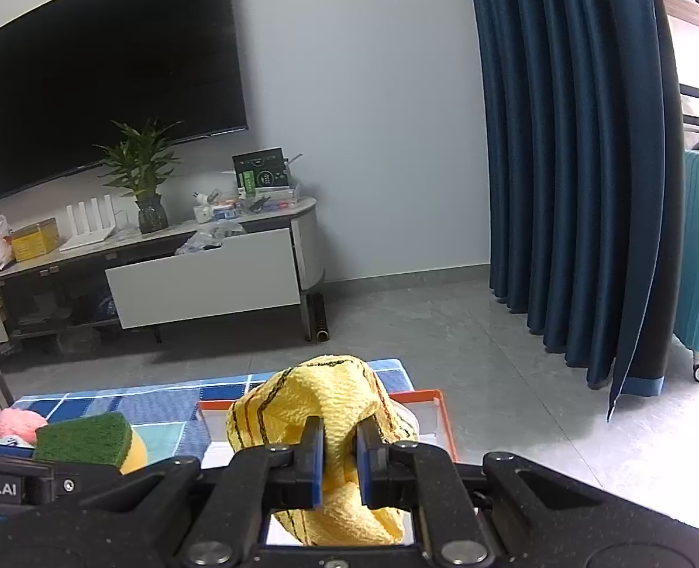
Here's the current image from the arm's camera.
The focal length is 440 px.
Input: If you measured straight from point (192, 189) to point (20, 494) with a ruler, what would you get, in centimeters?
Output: approximately 160.0 centimeters
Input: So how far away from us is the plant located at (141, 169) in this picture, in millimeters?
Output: approximately 1349 millimeters
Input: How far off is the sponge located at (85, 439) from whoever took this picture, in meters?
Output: approximately 0.191 meters
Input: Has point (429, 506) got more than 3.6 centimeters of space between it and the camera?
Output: yes
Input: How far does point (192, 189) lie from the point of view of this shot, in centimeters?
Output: approximately 156.1 centimeters
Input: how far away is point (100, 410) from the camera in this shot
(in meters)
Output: approximately 0.479 meters
